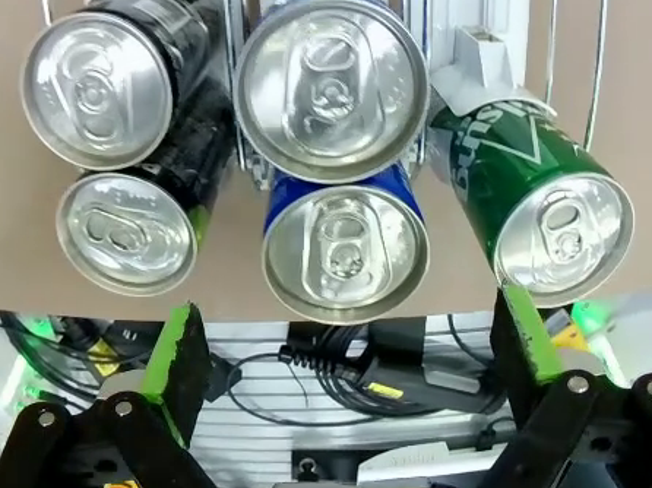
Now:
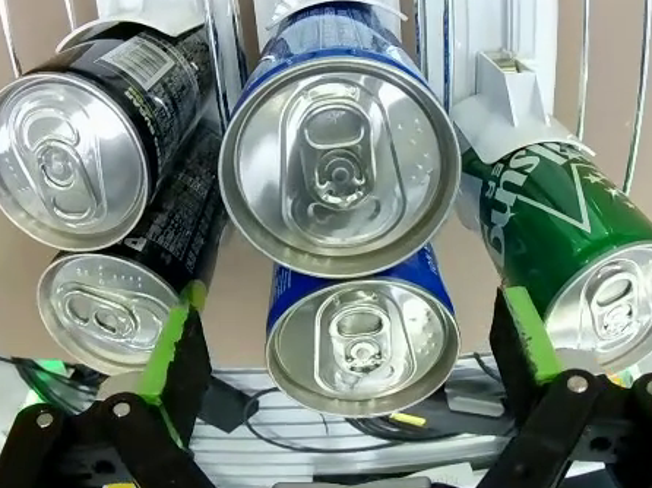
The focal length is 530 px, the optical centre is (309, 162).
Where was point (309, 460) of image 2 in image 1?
[288, 434]
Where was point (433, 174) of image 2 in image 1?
[407, 97]
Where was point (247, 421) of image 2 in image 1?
[230, 390]
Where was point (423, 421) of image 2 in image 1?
[400, 394]
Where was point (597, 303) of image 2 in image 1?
[547, 226]
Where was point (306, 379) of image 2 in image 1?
[295, 285]
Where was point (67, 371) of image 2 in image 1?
[56, 337]
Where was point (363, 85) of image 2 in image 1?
[354, 21]
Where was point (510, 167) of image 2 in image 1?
[477, 119]
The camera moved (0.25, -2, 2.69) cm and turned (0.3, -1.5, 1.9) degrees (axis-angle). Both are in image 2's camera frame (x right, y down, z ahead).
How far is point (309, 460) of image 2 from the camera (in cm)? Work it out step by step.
In image 1: (288, 434)
Lens distortion: too large to triangulate
Depth ~ 59.0 cm
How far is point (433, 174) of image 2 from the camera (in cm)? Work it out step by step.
In image 1: (407, 97)
Lens distortion: small
With the camera's turn undone = (407, 97) rotated by (-0.3, 1.5, -1.9) degrees = (419, 96)
Parallax in y = 96 - 174 = -78 px
Pixels from centre = 96 - 162 = -66 px
Depth = (focal length * move down - pixels from centre * move ahead) / parallax = (530 * (-2) - (-66) * 2.69) / (-78) = (-1060 - (-177.54)) / (-78) = -882.46 / (-78) = 11.3 cm
